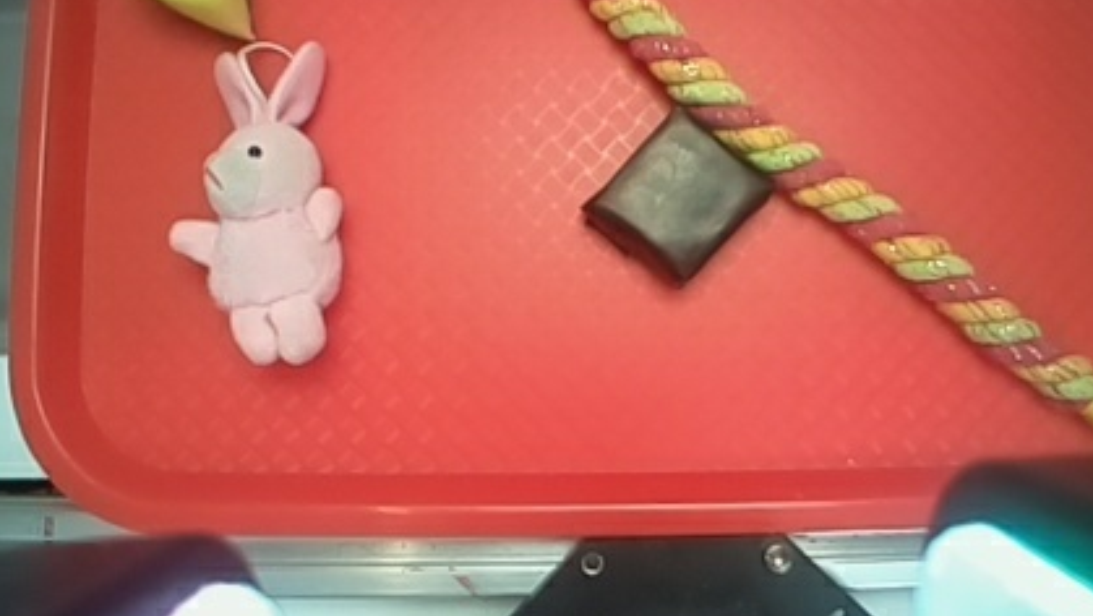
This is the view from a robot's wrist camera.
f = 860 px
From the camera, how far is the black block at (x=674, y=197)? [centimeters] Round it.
29 cm.
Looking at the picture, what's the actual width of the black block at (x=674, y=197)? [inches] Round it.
2 in.
